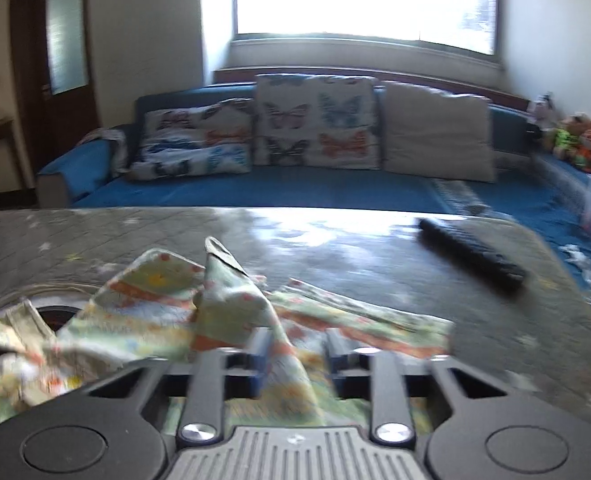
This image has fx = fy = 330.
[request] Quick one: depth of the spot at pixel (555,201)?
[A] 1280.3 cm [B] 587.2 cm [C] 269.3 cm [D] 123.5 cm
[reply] D
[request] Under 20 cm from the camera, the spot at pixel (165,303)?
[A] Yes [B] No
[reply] B
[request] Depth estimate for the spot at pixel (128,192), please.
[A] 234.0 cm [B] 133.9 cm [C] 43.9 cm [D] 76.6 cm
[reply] B
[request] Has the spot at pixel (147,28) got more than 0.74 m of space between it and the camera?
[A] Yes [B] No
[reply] A
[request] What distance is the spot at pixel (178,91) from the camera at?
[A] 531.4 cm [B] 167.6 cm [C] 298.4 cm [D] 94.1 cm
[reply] B
